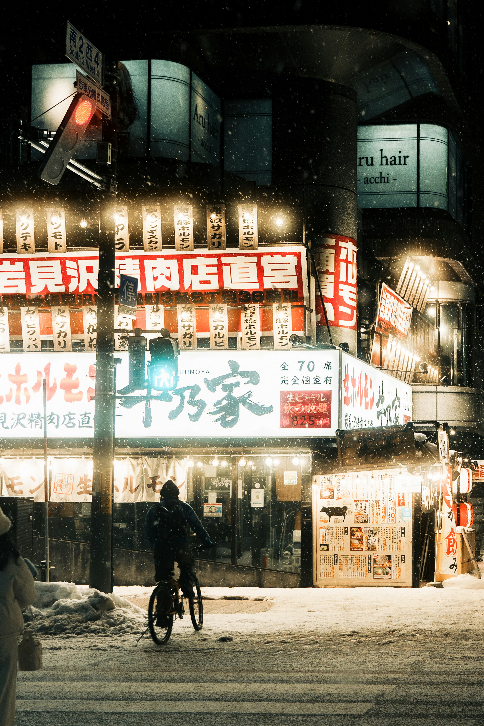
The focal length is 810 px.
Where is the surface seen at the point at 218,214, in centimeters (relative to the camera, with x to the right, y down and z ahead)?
(-52, -325, 1777)

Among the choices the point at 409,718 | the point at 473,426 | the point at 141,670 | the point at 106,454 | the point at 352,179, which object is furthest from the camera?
the point at 473,426

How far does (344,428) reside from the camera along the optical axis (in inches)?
658

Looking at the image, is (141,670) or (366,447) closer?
(141,670)

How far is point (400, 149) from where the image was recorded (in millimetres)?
26531

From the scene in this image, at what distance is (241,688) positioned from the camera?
8.13 metres

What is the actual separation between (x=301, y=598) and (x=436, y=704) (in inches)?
312

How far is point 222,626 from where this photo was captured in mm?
12148

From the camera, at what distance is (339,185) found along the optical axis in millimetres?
19750

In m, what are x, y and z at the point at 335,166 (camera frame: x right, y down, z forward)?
(2.29, -4.79, 19.78)

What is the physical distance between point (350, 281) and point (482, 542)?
12.7 meters

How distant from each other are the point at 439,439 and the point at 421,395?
561 inches

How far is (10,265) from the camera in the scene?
18828mm

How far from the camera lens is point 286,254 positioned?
17.6 meters

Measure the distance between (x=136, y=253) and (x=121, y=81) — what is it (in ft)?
12.3

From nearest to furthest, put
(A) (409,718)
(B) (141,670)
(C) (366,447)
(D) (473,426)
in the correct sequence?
(A) (409,718)
(B) (141,670)
(C) (366,447)
(D) (473,426)

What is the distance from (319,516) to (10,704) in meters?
11.5

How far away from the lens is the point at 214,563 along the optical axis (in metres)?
17.2

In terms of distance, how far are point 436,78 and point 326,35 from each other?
5931 millimetres

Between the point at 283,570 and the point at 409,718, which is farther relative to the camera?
the point at 283,570

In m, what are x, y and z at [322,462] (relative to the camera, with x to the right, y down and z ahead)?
(1.67, 2.04, 16.69)

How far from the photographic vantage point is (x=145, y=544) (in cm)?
1747
